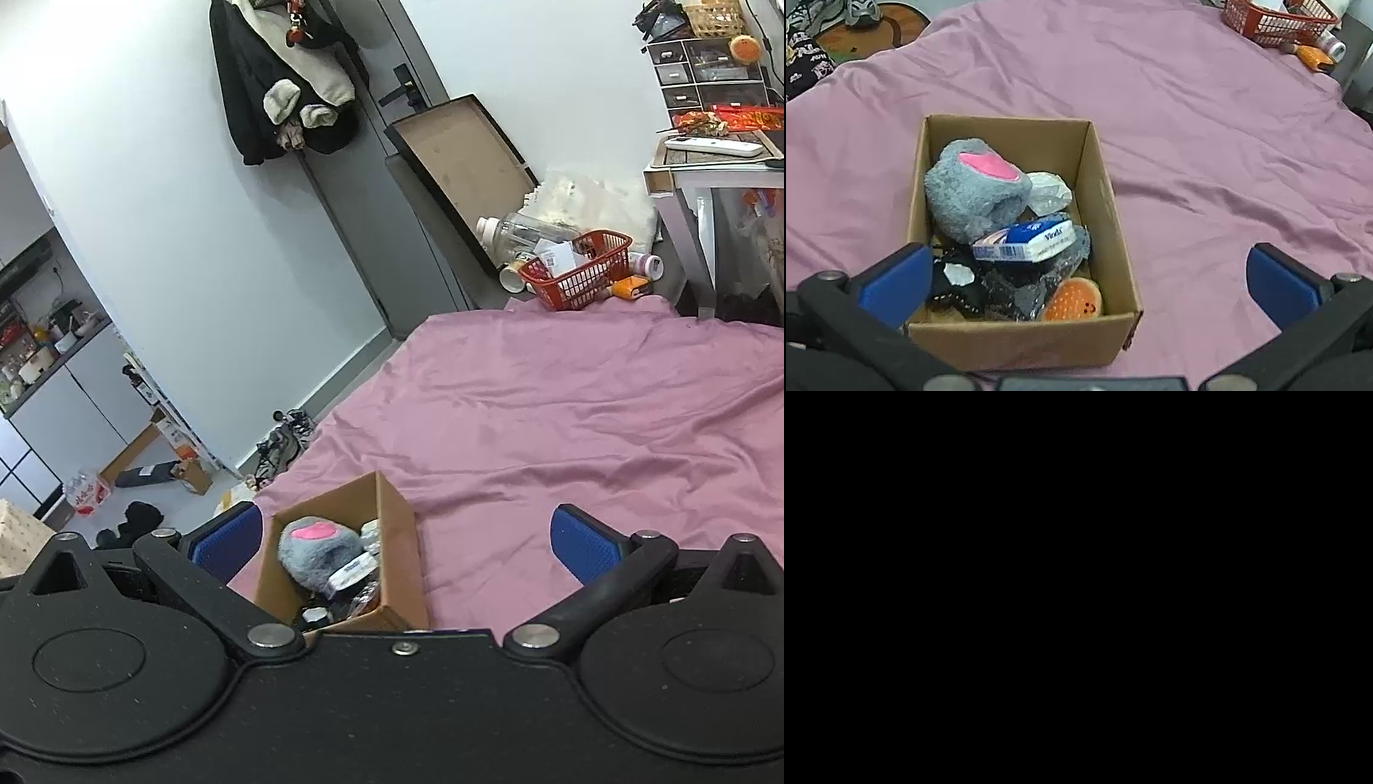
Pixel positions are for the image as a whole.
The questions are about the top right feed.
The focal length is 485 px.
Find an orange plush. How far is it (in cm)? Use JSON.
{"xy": [1072, 298], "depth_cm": 34.6}
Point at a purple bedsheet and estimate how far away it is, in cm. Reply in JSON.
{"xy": [1193, 114], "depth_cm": 58.4}
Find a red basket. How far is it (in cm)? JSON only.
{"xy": [1271, 18], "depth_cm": 73.3}
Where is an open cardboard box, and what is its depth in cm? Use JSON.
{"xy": [1101, 192], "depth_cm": 37.9}
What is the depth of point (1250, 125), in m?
0.593
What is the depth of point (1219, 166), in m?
0.533
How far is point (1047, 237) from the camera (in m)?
0.346
